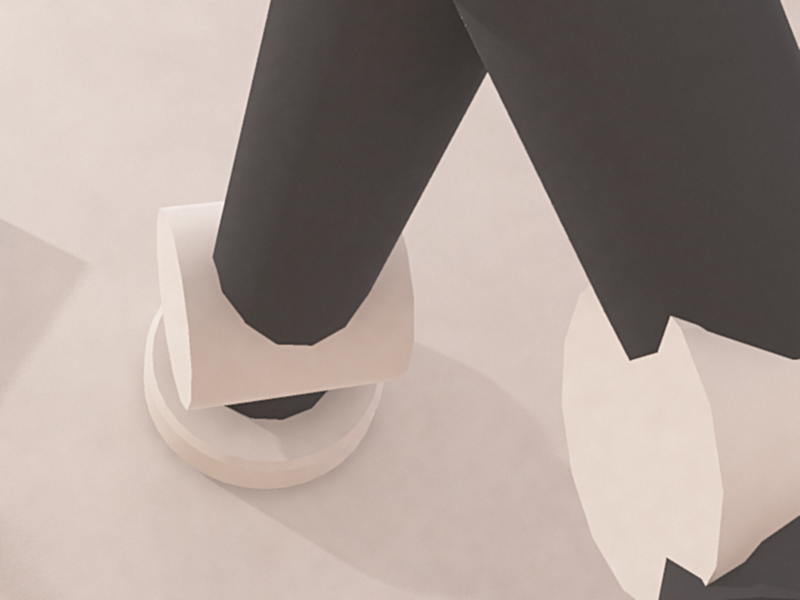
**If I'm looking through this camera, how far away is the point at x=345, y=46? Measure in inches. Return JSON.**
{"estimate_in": 16.7}

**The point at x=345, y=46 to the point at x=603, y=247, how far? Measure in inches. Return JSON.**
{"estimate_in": 4.3}

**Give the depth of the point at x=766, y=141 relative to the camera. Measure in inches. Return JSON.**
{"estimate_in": 13.9}

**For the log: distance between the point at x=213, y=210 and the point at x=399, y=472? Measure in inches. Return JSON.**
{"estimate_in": 8.2}

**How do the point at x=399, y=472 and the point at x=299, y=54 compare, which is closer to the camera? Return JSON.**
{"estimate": "point at x=299, y=54"}

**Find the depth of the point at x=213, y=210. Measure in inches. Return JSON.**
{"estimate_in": 26.8}

